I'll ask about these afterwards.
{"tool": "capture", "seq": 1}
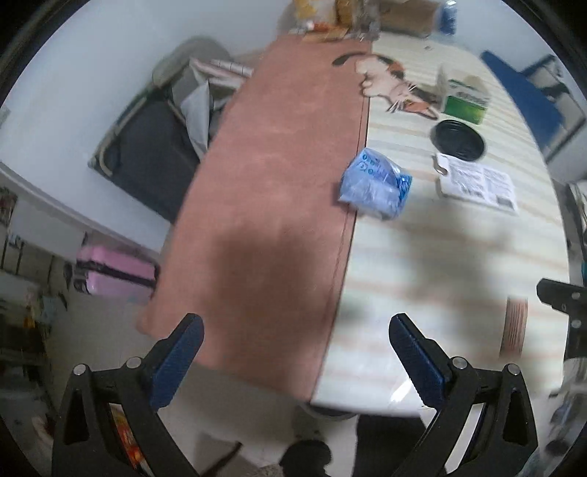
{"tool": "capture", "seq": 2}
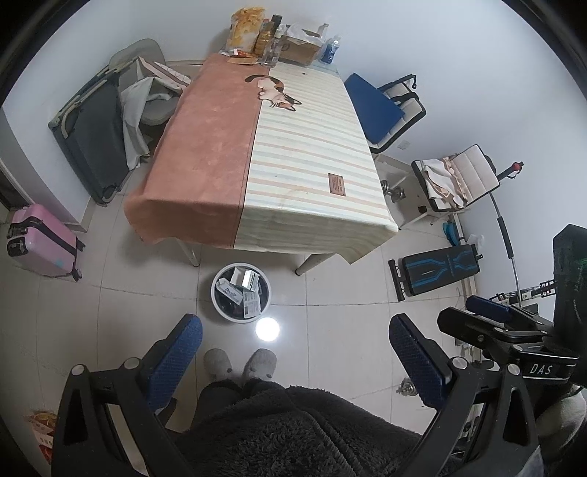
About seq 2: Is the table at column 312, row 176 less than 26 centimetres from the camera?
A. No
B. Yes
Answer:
A.
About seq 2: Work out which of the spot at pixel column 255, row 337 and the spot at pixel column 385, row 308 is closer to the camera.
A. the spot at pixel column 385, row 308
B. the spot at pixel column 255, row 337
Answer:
B.
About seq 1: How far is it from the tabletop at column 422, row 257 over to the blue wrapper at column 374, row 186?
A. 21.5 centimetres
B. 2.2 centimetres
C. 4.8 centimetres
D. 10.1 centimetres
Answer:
D.
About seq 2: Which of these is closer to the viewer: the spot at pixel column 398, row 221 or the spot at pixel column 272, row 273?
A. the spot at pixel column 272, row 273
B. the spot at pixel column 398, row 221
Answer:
A.
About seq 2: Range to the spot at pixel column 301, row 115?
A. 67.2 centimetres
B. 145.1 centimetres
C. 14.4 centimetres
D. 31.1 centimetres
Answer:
A.
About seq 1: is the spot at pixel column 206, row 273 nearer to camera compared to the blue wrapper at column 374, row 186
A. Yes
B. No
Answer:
B.
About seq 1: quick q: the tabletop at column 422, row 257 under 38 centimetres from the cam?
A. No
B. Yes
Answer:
B.
